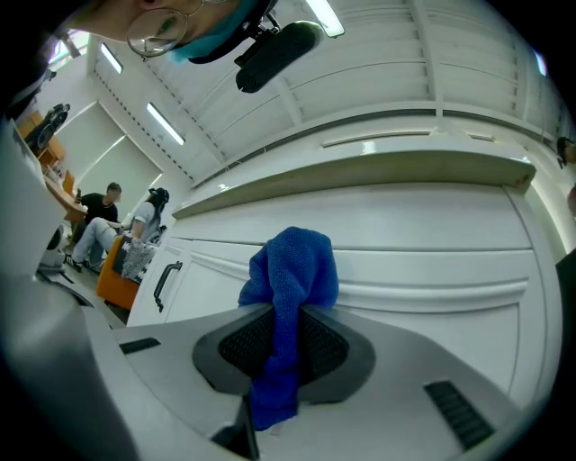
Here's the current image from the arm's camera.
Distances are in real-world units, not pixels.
Going straight from pixel (337, 119) to pixel (235, 289) covers 225 centimetres.
A straight line from pixel (306, 249) to pixel (229, 300) would be 13 centimetres long.
The vector from pixel (211, 139) to pixel (340, 160) has a length of 335 centimetres.
Looking at pixel (337, 119) and pixel (229, 300), the one further back is pixel (337, 119).
